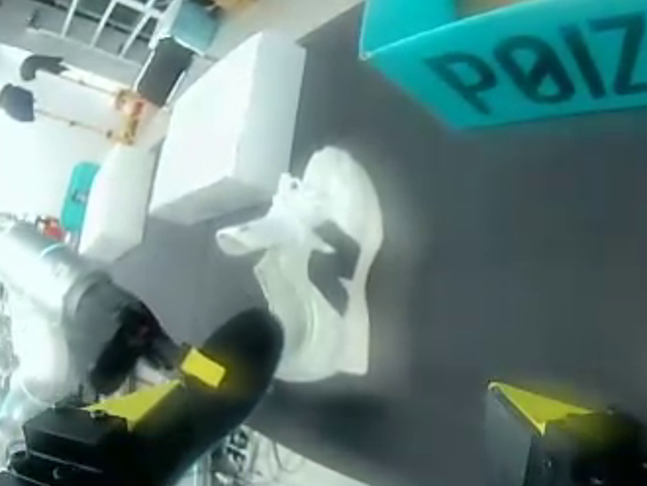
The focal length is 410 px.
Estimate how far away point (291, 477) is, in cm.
155.4
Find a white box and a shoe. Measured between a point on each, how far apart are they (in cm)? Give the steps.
White box: at (230, 128), depth ~ 62.4 cm
Shoe: at (322, 216), depth ~ 46.9 cm
Difference across the image ~ 21.5 cm
Depth difference = 62.4 - 46.9 = 15.5 cm
Straight-line distance = sqrt(difference across the image**2 + depth difference**2) = sqrt(21.5**2 + 15.5**2) = 26.5 cm
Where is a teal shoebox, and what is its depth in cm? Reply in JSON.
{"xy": [597, 34], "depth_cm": 22.7}
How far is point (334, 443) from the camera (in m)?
0.47
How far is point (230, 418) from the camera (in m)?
0.38
